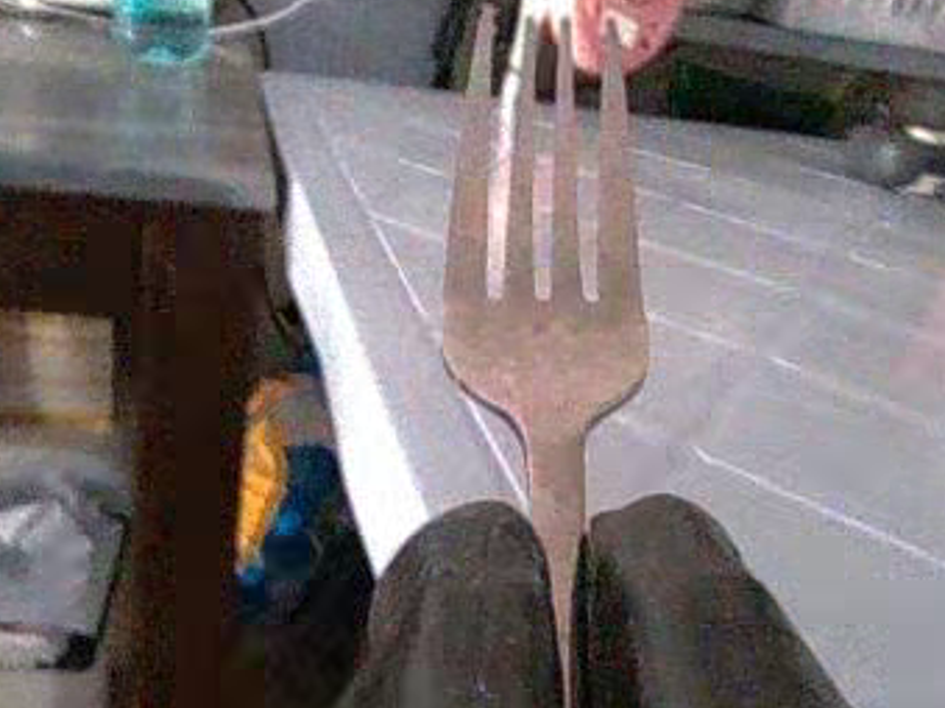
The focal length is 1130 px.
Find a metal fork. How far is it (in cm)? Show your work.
Pixel: (544, 352)
Opposite edges: (444, 354), (648, 354)
Size in pixels = 648 - 444 = 204 px
Real size ≈ 2.3 cm
Distance from the camera = focal length * real size / size in pixels = 1130 * 2.3 / 204 = 12.7 cm
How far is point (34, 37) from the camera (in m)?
0.805
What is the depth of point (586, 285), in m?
0.140
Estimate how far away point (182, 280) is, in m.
0.613
